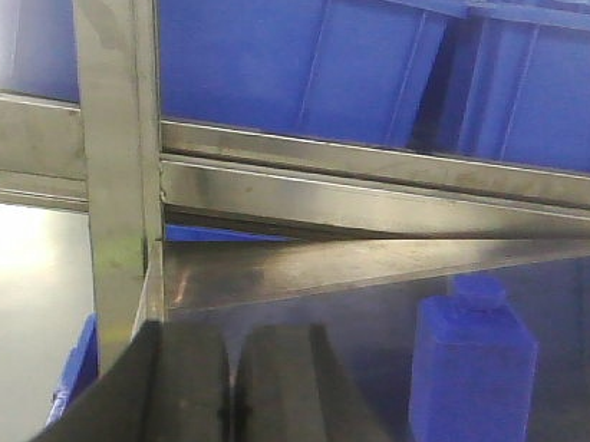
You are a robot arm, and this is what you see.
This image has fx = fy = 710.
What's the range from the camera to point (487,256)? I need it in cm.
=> 62.8 cm
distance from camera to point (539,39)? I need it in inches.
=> 27.3 in
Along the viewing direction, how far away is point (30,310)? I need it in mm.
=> 2031 mm
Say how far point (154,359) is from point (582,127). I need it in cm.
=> 70.2 cm
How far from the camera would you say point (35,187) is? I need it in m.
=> 0.635 m
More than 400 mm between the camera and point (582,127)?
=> yes
